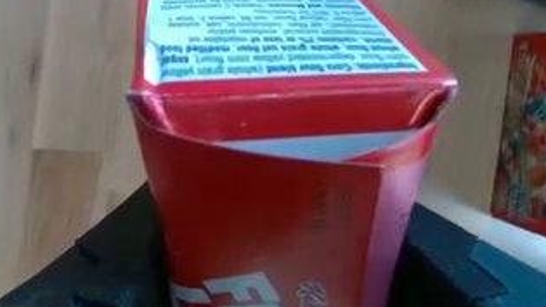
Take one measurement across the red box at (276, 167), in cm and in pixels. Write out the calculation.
Physical size ≈ 3.3 cm
Endpoints: (146, 167), (423, 167)
Size in pixels = 423 − 146 = 277 px
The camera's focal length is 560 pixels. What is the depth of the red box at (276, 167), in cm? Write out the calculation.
Distance from the camera = focal length × physical size / size in pixels = 560 × 3.3 / 277 = 6.7 cm
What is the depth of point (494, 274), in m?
0.066
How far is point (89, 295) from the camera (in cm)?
6.1
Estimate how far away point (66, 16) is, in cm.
30.2
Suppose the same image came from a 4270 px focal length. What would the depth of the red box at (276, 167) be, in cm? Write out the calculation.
Distance from the camera = focal length × physical size / size in pixels = 4270 × 3.3 / 277 = 50.9 cm
